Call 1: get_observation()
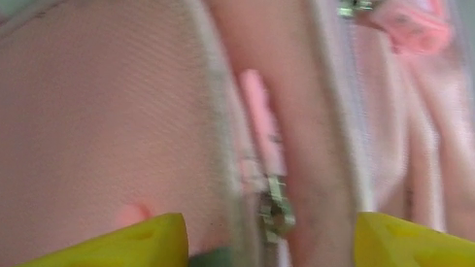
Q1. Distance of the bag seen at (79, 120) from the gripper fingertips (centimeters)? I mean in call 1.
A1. Roughly 8 centimetres.

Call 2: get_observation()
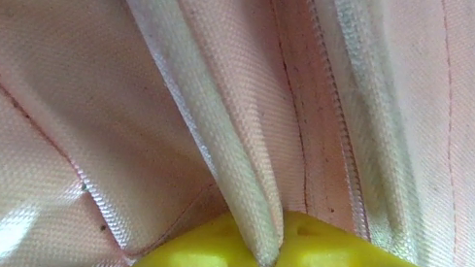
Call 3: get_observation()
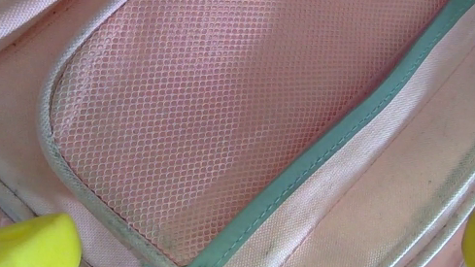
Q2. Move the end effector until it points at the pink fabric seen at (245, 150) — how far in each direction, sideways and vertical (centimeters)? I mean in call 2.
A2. Jog 0 centimetres left and 3 centimetres up.

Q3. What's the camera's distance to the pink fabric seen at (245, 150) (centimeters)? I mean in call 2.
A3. The pink fabric seen at (245, 150) sits about 7 centimetres away.

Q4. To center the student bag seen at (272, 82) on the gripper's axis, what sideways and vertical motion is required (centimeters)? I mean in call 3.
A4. Go 0 centimetres right and 1 centimetre up.

